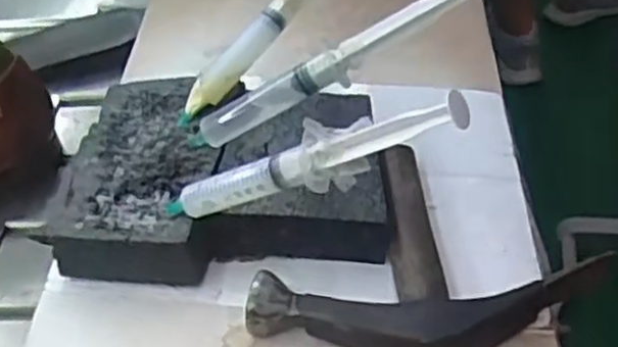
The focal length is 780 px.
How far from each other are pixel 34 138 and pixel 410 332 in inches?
12.18

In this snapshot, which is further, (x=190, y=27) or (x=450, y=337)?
(x=190, y=27)

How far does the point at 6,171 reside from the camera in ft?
1.69

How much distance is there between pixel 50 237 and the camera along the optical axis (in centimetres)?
38.5

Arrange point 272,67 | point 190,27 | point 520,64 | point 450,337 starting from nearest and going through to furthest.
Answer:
point 450,337
point 272,67
point 190,27
point 520,64

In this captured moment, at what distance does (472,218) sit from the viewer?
1.389ft

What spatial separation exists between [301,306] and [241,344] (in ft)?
0.12

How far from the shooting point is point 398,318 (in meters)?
0.35

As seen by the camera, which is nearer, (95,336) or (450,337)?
(450,337)

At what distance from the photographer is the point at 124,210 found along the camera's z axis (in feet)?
1.31

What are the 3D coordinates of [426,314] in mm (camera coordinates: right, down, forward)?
(51, 62, 348)

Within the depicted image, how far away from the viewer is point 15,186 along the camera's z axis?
1.715ft

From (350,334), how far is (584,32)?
5.309ft

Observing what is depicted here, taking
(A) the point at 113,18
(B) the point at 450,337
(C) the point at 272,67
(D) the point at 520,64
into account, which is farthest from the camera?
(D) the point at 520,64

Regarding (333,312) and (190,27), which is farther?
(190,27)

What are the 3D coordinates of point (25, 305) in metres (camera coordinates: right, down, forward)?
(-0.170, 0.079, 0.468)

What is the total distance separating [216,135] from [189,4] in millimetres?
213

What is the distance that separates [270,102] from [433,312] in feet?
0.43

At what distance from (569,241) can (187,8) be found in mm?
812

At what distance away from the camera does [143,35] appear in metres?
0.57

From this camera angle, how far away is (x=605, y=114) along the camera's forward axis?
1.60 m

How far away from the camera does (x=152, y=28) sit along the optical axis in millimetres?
572

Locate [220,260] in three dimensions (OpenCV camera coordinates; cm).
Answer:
(-4.6, 4.5, 40.8)
